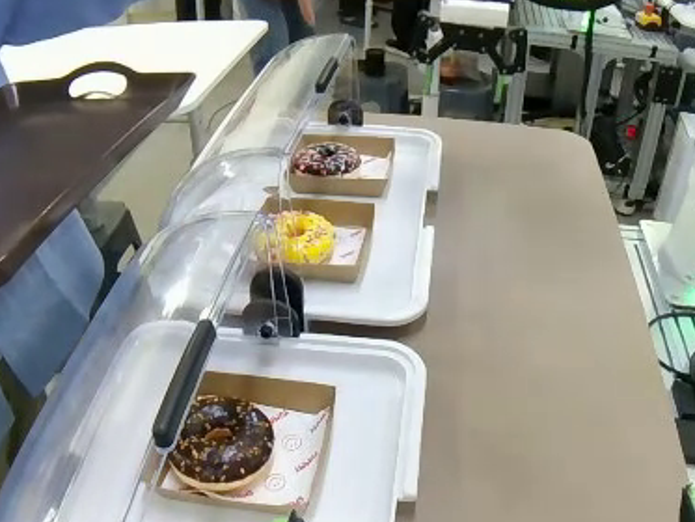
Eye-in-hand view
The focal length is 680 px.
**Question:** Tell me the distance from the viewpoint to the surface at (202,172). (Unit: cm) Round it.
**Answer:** Seen from the camera, the surface at (202,172) lies at a depth of 63cm.

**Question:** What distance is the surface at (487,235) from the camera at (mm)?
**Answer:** From the viewpoint of this photo, the surface at (487,235) is 840mm away.

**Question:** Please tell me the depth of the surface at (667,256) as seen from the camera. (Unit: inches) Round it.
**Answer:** The camera sees the surface at (667,256) at a depth of 40in.

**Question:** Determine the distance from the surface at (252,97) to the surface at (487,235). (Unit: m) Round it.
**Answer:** The segment joining the surface at (252,97) and the surface at (487,235) has a length of 0.34m.

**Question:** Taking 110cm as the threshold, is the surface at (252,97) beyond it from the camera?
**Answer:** no

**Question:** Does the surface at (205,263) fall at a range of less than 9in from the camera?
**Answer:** no

